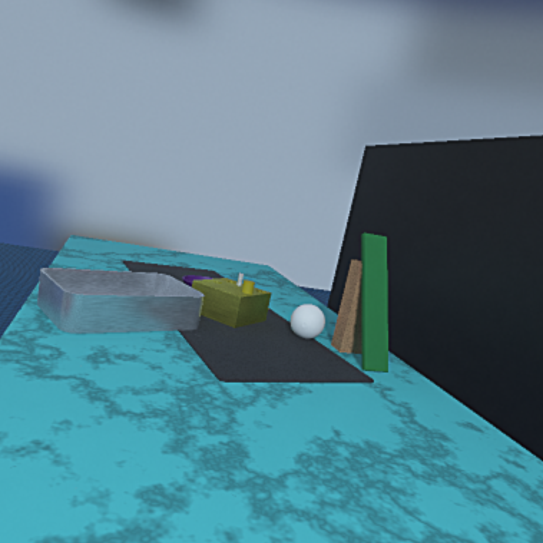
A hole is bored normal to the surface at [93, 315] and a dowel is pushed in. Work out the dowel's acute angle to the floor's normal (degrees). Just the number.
90
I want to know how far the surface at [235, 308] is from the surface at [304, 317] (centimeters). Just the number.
11.2
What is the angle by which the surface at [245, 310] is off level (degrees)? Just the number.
89
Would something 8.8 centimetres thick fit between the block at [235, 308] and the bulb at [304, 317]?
no
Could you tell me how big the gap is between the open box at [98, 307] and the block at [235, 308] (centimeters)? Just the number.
3.0
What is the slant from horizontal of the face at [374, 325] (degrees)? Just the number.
63
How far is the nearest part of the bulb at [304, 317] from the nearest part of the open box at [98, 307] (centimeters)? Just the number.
15.4
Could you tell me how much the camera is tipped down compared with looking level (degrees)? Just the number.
9
